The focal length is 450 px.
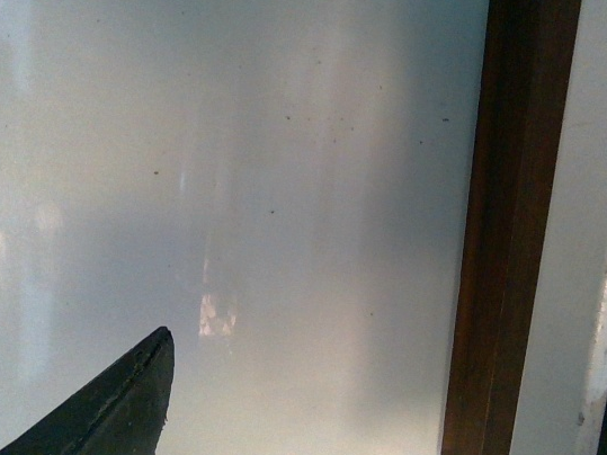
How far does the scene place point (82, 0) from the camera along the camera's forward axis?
18.0 centimetres

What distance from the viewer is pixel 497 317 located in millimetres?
260

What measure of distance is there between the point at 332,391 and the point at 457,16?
0.759ft

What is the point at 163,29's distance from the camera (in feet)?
0.635

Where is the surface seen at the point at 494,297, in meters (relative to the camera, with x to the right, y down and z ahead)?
(0.114, 0.042, 0.262)

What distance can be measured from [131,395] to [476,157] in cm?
25.8

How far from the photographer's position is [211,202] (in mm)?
209

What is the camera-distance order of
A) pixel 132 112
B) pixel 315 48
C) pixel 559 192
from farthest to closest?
1. pixel 315 48
2. pixel 132 112
3. pixel 559 192

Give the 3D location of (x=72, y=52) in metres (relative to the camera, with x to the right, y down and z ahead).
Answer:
(-0.090, -0.069, 0.180)

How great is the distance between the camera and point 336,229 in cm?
24.0

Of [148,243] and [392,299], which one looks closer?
[148,243]

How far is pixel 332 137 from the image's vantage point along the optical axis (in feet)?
0.767

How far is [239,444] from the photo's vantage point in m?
0.226

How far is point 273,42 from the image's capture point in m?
0.215

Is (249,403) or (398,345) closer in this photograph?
(249,403)

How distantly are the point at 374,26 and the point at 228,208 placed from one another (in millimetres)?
125

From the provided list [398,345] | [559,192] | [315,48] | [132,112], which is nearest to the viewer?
[559,192]

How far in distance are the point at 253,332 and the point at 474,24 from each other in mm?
225

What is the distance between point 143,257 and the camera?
19.8 cm

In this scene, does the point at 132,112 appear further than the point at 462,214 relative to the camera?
No

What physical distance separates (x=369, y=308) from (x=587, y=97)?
19.3cm

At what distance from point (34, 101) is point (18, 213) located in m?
0.043

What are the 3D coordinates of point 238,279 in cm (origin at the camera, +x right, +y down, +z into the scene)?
(-3.2, 2.6, 21.8)
